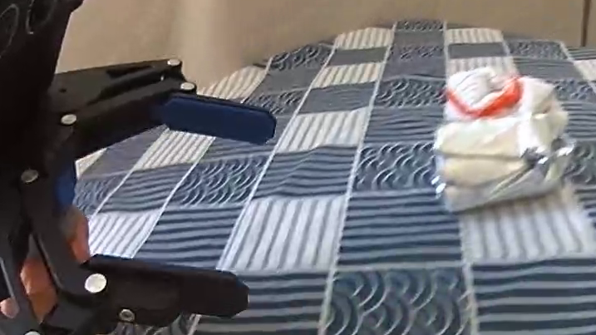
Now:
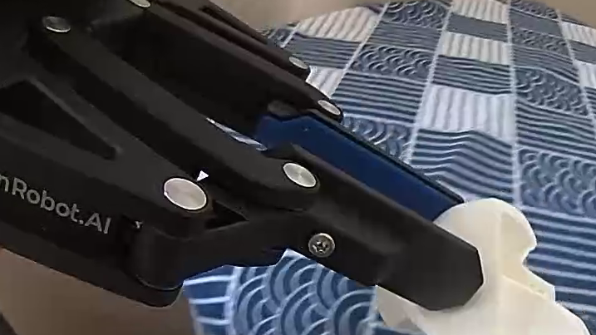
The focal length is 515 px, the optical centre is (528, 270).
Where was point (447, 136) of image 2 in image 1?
[298, 155]
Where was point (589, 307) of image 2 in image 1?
[397, 265]
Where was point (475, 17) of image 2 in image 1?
[357, 48]
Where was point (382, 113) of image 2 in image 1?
[247, 150]
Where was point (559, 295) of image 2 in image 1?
[366, 260]
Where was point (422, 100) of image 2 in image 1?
[284, 131]
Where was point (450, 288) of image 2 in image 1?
moved
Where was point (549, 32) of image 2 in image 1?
[429, 43]
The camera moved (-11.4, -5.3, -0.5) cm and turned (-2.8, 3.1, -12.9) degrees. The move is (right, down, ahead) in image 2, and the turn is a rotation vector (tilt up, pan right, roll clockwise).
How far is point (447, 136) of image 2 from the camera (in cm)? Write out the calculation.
In image 1: (298, 155)
Lens distortion: too large to triangulate
Estimated depth ≈ 35.6 cm
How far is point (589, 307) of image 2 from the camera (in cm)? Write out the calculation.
In image 1: (397, 265)
Lens distortion: small
Corrected for the turn = (397, 265) rotated by (2.8, -3.1, 12.9) degrees = (374, 207)
Shift in x = 374 - 589 = -215 px
Pixels from centre = 374 - 528 = -154 px
Depth = (focal length × move right - pixels from centre × move ahead) / shift = (515 × (-11.4) - (-154) × (-0.5)) / (-215) = (-5871 - 77) / (-215) = -5948 / (-215) = 27.7 cm
